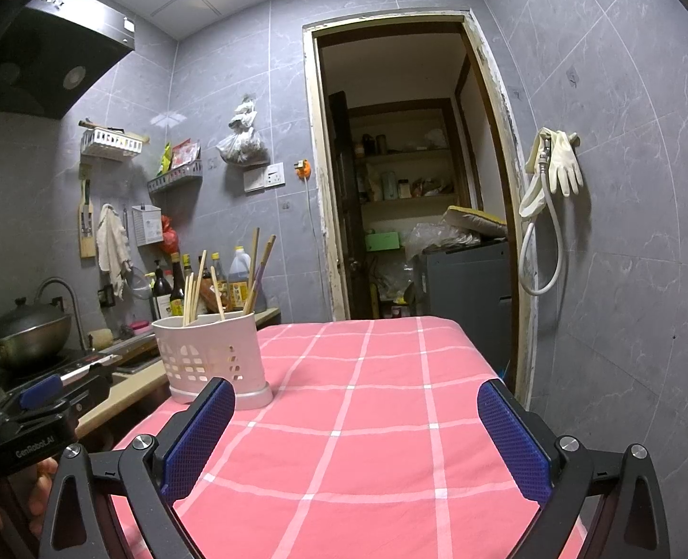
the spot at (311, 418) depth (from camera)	32.3 cm.
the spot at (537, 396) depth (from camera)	92.6 cm.
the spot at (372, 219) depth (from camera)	229.2 cm.
